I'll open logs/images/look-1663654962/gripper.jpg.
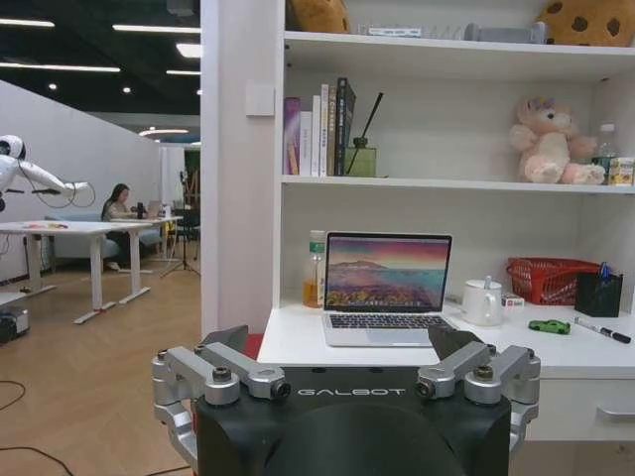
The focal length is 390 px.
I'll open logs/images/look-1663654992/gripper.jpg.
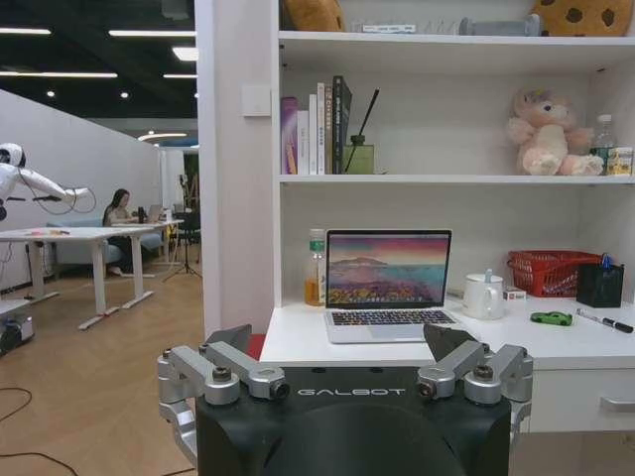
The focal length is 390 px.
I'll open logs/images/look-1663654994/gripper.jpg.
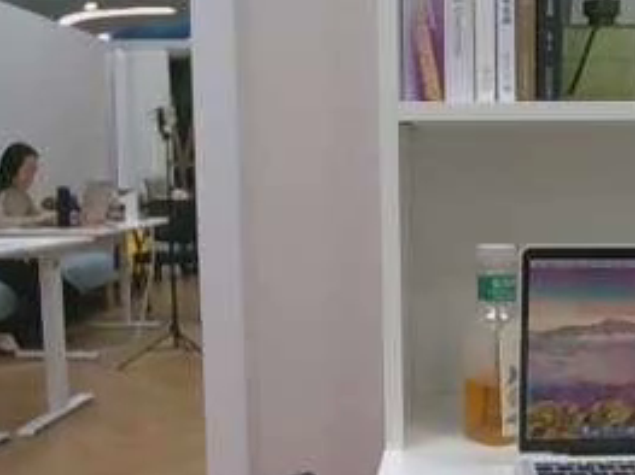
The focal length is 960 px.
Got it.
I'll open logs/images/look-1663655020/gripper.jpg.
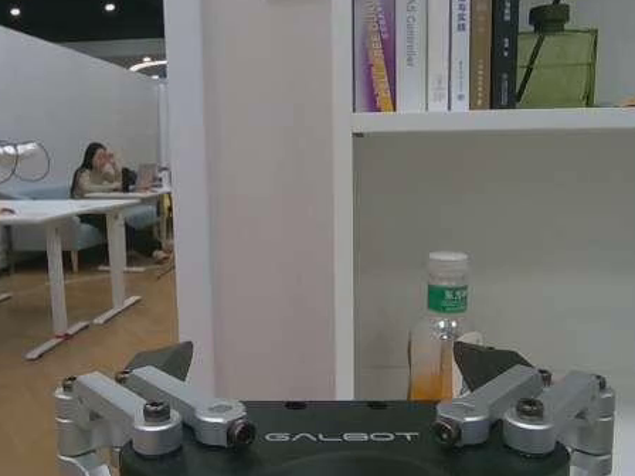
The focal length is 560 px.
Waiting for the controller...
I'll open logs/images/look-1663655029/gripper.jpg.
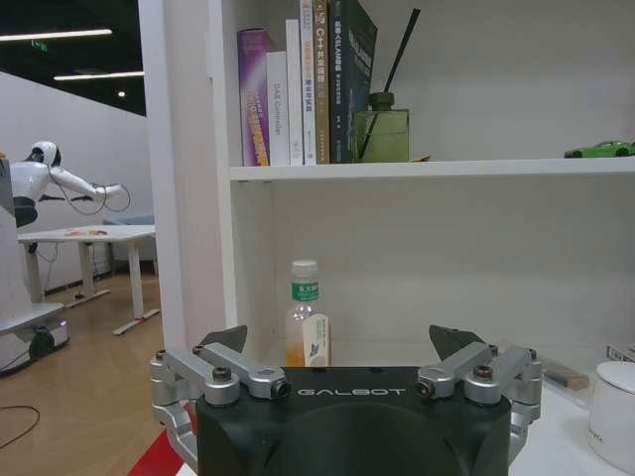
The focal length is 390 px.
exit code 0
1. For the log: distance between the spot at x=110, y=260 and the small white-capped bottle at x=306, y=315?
520.9 cm
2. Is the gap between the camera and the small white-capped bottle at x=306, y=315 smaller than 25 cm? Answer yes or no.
No
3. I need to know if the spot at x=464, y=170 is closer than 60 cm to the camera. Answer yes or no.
Yes
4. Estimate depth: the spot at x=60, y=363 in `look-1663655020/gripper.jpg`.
283.2 cm
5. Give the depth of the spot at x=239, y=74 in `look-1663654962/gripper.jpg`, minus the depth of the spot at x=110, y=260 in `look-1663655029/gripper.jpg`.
-386.0 cm
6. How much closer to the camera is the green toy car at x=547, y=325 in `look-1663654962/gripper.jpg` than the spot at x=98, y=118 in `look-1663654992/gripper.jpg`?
578.5 cm
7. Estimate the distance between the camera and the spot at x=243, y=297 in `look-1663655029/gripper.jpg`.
60.8 cm
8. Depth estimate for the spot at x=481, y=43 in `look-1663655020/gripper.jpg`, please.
55.0 cm
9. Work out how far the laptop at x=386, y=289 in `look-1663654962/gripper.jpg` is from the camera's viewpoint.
95.7 cm
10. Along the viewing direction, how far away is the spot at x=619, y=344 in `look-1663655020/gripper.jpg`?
77.5 cm
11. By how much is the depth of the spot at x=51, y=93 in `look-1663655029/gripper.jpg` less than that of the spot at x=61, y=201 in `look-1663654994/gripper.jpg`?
153.3 cm
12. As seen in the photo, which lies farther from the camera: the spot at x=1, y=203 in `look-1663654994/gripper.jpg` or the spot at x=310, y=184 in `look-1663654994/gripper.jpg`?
The spot at x=1, y=203 in `look-1663654994/gripper.jpg`
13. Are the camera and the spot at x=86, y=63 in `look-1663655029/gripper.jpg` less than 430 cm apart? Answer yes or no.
No
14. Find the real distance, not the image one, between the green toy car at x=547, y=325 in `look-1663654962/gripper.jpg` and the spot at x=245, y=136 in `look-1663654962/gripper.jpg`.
97.0 cm
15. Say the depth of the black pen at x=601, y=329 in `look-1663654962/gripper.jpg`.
88.9 cm
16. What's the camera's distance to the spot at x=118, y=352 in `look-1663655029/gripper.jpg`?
263.9 cm
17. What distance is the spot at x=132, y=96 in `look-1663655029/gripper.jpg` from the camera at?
639.5 cm
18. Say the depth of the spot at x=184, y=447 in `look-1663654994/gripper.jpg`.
363.3 cm
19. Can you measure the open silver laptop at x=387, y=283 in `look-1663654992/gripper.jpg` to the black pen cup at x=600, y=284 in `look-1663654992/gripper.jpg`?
57.2 cm
